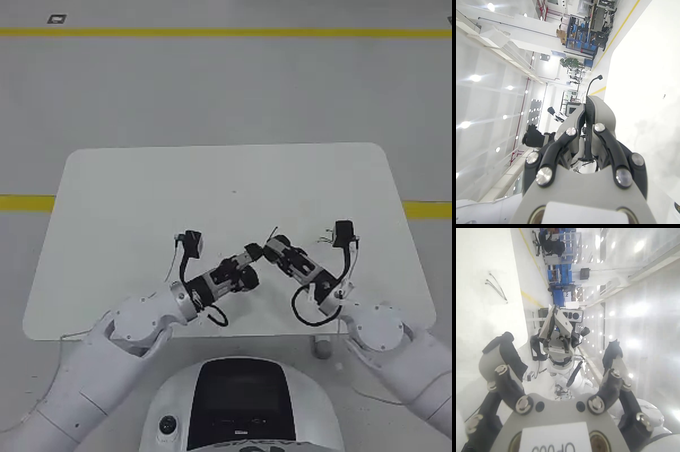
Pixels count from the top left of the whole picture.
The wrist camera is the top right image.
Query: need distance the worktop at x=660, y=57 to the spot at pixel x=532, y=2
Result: 8.09 m
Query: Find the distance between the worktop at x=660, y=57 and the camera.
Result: 0.24 m
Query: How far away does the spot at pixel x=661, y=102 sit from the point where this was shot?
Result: 0.23 m
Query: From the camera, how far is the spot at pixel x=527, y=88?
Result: 7.63 m
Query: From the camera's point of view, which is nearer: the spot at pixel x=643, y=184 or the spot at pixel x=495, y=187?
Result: The spot at pixel x=643, y=184
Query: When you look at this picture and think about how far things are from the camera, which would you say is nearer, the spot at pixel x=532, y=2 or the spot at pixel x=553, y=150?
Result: The spot at pixel x=553, y=150
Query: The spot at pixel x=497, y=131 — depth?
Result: 6.11 m
